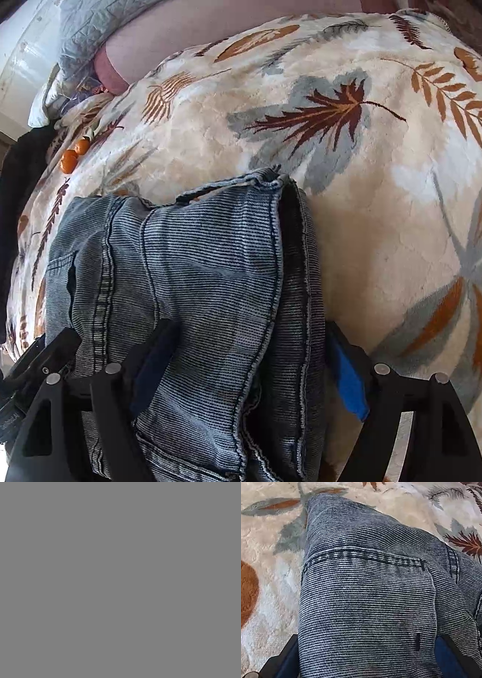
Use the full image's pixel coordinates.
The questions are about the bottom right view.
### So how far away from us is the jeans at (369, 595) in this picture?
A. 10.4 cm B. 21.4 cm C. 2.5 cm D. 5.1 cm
A

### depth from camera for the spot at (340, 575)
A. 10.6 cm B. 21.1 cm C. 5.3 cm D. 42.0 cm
A

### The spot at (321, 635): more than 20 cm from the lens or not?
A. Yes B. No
B

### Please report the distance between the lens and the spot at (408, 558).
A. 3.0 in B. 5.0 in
B

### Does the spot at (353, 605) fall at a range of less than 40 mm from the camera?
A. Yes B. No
B

